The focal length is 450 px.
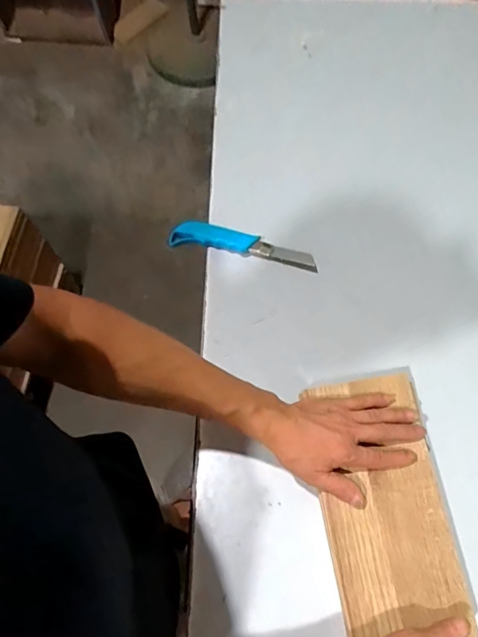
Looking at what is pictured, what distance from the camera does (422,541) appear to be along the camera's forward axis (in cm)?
42.9

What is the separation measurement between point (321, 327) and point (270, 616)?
0.371 meters

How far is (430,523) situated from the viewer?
0.437 m

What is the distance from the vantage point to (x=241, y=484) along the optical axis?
0.544 meters

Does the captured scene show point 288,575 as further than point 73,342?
Yes

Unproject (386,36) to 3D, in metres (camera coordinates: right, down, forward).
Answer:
(0.300, -0.544, 0.968)

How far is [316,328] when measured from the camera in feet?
2.057

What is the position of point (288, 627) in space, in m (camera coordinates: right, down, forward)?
(0.053, 0.342, 0.445)

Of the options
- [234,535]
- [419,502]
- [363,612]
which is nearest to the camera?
[363,612]

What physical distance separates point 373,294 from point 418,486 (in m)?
0.275

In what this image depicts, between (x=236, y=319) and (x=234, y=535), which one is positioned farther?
(x=236, y=319)

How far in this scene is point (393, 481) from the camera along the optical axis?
46.6cm

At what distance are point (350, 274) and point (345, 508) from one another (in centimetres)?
32.5

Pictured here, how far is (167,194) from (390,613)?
5.060 feet

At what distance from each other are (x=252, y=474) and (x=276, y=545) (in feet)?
0.302

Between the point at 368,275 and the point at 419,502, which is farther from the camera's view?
the point at 368,275

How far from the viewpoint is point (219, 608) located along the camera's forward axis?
474mm

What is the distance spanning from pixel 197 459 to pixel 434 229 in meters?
0.460

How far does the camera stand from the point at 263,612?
461 millimetres

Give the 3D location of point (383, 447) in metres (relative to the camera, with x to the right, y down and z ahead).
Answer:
(0.165, 0.148, 0.477)

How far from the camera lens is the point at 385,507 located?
452 mm

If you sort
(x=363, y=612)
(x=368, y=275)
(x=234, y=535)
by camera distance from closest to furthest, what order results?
(x=363, y=612) < (x=234, y=535) < (x=368, y=275)

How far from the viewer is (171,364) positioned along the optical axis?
443mm
